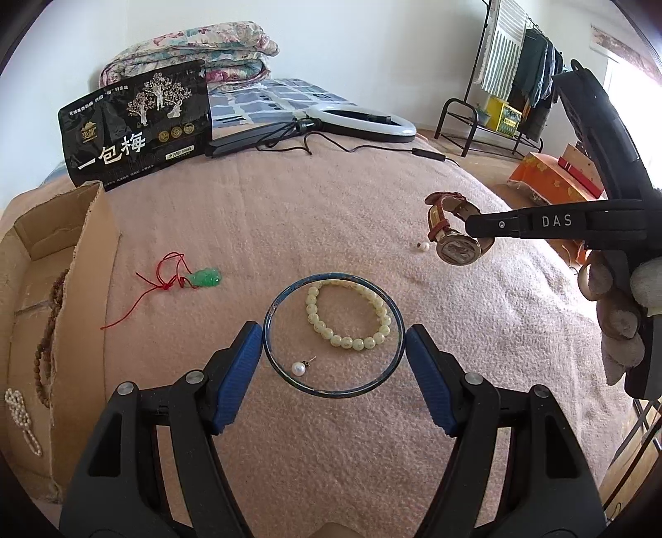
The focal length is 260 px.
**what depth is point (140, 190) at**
~10.1in.

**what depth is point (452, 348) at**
~6.6in.

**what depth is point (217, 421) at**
~2.3in.

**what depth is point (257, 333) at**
~4.3in.

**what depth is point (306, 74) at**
~49.8in.

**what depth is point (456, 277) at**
~8.6in.

